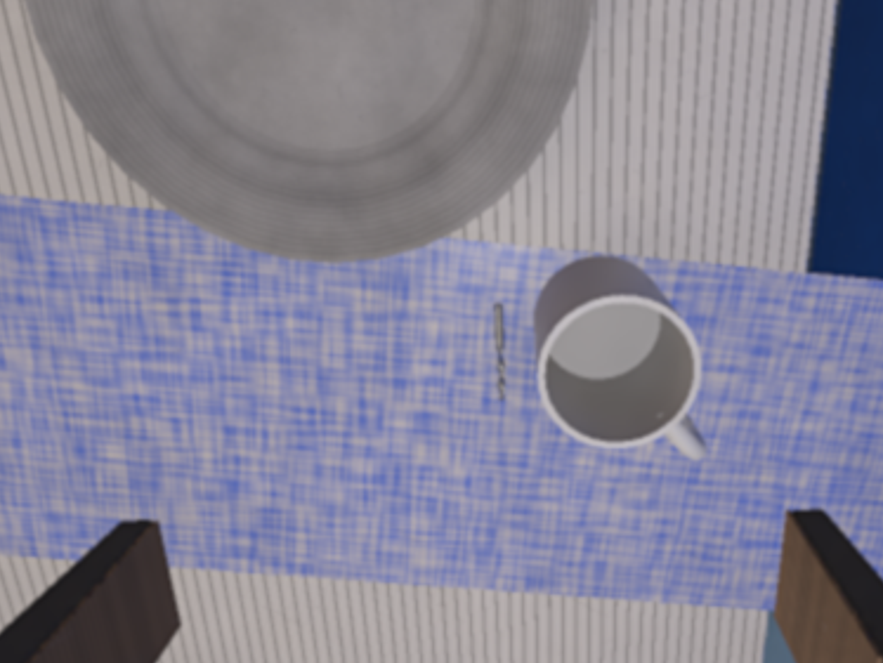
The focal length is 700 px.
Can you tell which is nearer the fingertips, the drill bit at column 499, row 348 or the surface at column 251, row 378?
The drill bit at column 499, row 348
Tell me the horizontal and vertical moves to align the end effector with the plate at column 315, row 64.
91 mm left, 86 mm up
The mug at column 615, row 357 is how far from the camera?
Approx. 374 mm
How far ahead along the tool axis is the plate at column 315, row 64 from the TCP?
Approx. 256 mm
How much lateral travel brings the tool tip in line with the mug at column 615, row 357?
54 mm right
